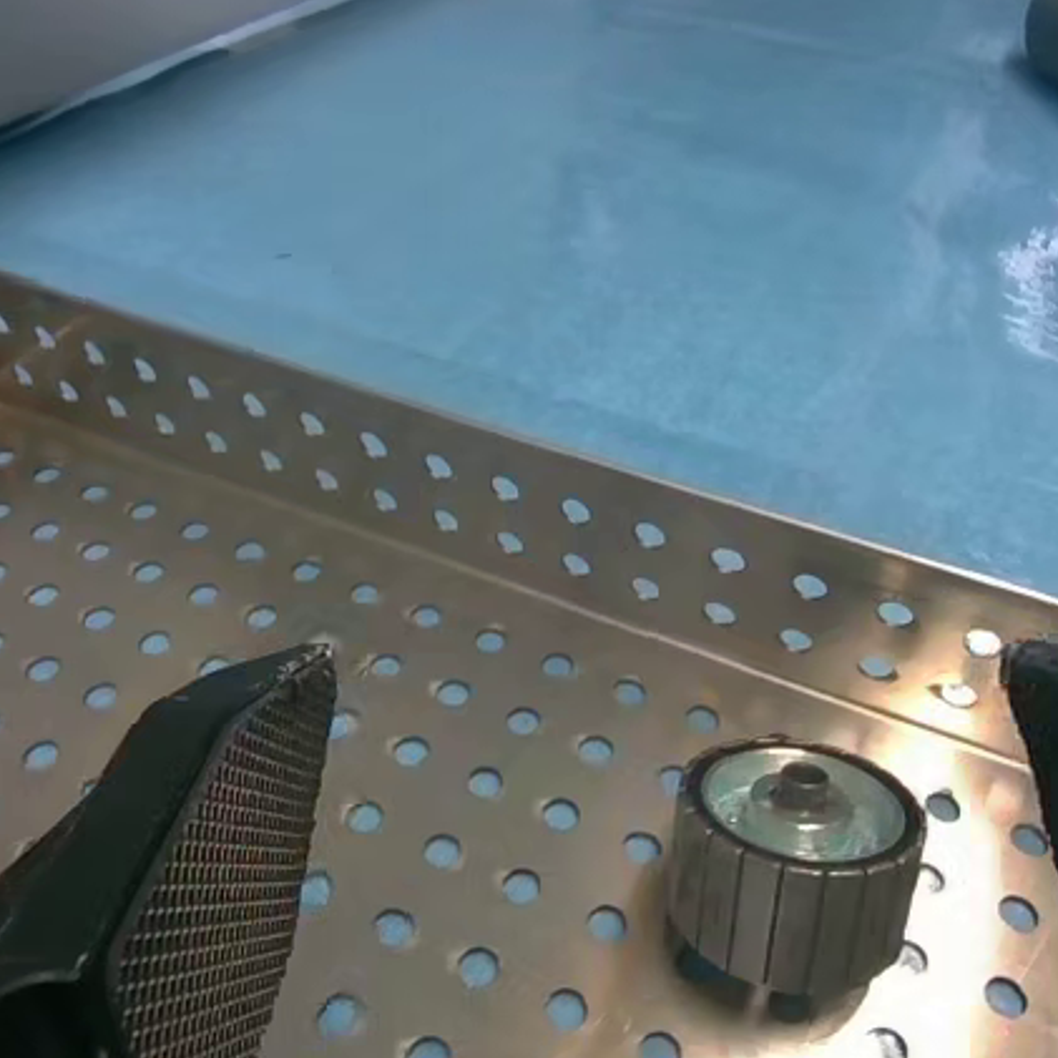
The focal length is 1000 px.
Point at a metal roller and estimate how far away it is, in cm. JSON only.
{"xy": [795, 863], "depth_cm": 14.2}
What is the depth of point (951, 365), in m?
0.278
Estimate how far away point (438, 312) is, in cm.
30.2
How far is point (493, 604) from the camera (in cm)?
22.0
